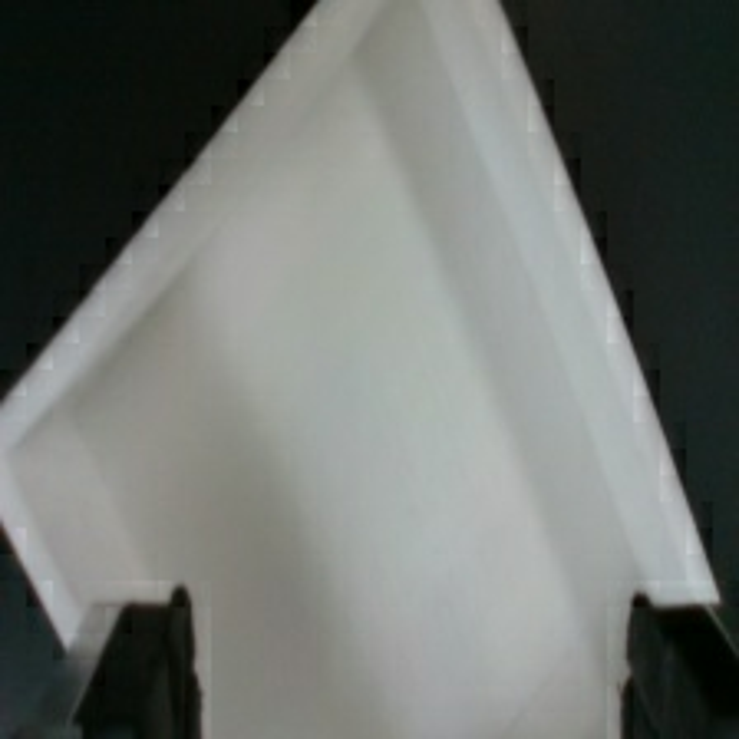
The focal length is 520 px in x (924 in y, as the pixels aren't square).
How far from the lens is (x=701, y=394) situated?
16.9cm

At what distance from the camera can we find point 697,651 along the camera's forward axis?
7.5 cm

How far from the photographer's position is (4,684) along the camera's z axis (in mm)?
171
